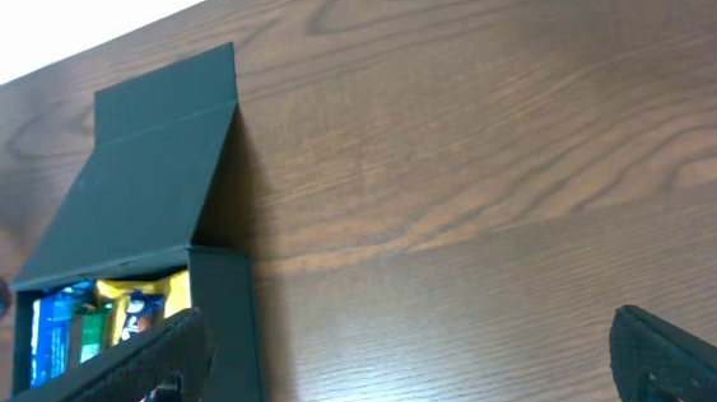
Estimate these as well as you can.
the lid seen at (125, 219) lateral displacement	left: 0.262 m
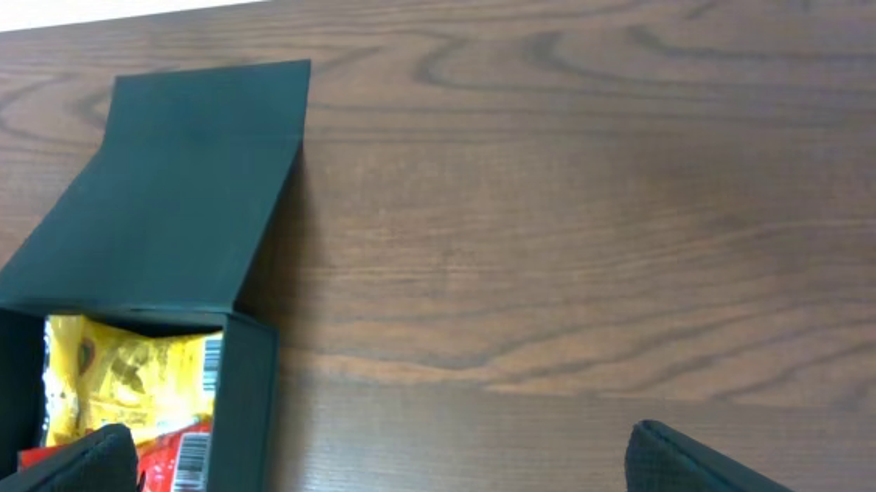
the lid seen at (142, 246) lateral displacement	left: 0.172 m
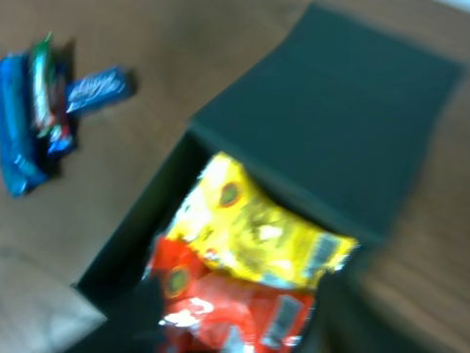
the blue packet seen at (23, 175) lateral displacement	left: 0.264 m
